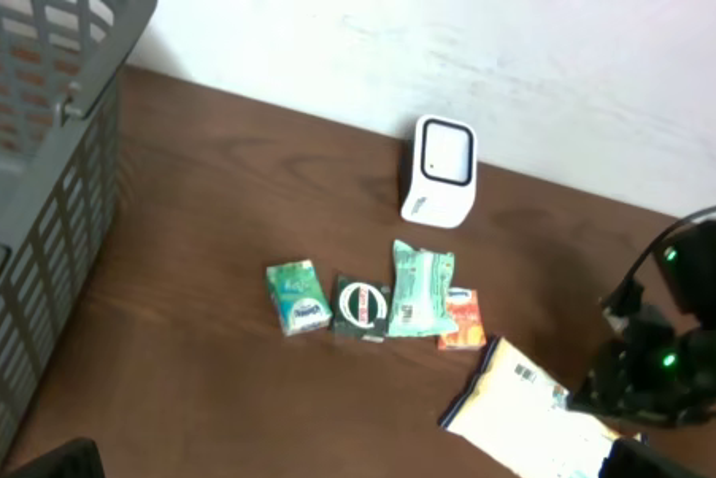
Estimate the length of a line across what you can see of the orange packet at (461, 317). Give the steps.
Actual size ≈ 7.1 cm
Opposite edges: (461, 289), (461, 348)
Apparent size = 348 - 289 = 59 px
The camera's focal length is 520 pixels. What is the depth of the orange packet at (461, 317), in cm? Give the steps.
Distance = focal length × actual size / apparent size = 520 × 7.1 / 59 = 62.6 cm
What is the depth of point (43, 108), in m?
0.49
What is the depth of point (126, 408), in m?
0.48
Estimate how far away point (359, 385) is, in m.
0.56
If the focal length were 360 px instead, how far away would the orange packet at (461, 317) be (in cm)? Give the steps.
Distance = focal length × actual size / apparent size = 360 × 7.1 / 59 = 43.3 cm
